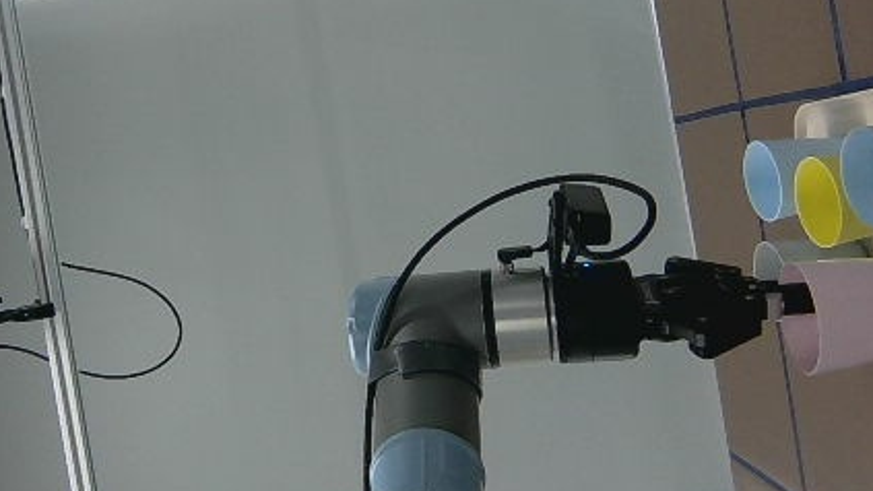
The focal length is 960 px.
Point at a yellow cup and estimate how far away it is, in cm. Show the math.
Pixel: (828, 217)
Edge pixels: (804, 159), (845, 242)
Size in the image = sqrt((845 - 804)**2 + (242 - 159)**2) = 93 px
Physical size ~ 7.6 cm
Distance from the camera = focal length * physical size / size in the image = 960 * 7.6 / 93 = 78.5 cm
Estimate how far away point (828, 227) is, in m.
0.803
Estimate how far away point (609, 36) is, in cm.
244.7
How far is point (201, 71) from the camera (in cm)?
249.9
